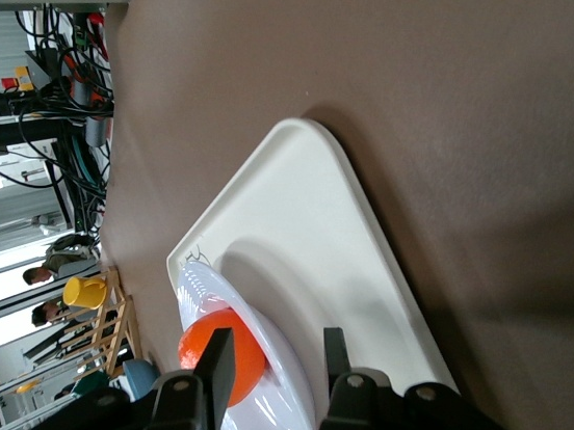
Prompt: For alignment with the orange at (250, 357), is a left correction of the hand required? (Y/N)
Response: Y

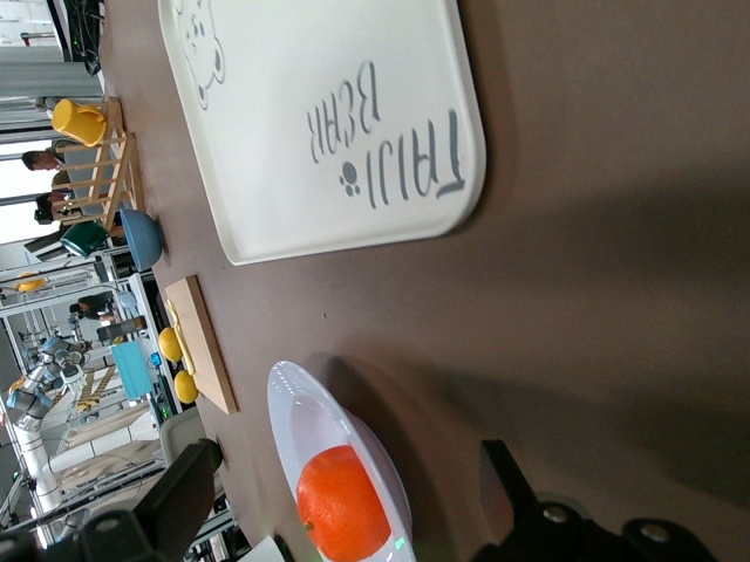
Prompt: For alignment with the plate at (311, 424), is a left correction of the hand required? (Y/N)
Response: Y

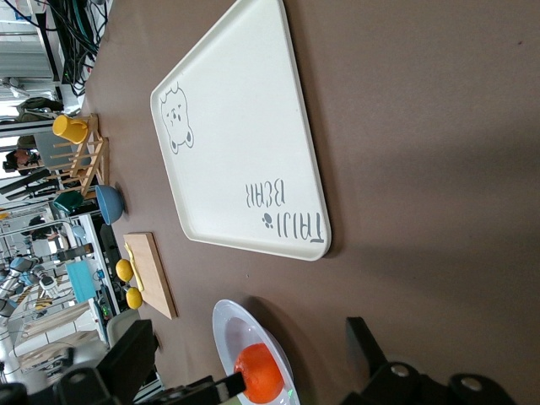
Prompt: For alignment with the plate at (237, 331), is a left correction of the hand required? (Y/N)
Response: Y

